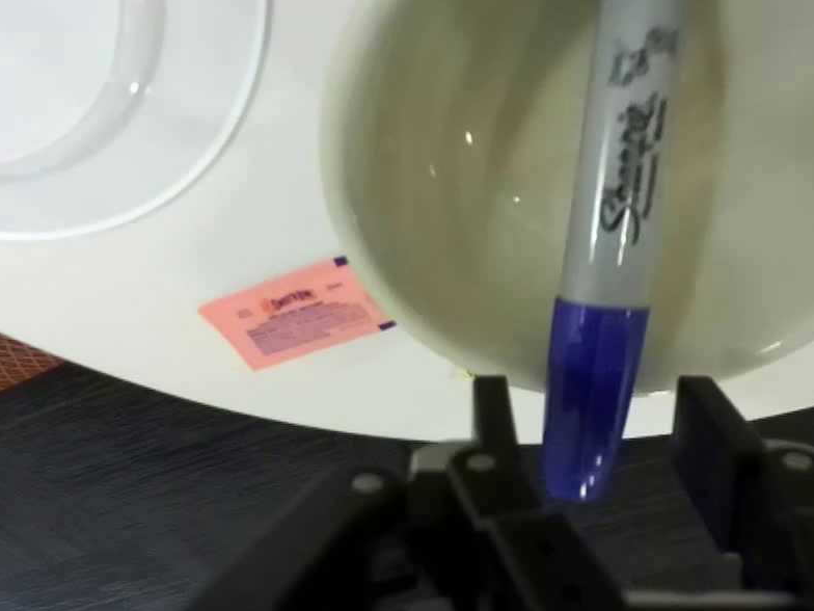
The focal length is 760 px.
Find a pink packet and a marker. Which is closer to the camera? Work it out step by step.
Pink packet: pixel (305, 312), depth ~ 27.0 cm
Marker: pixel (600, 315), depth ~ 17.6 cm
Compare the depths: 17.6 < 27.0
Closer to the camera: marker
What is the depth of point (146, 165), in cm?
22.5
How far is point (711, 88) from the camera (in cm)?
20.2
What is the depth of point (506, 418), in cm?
14.6
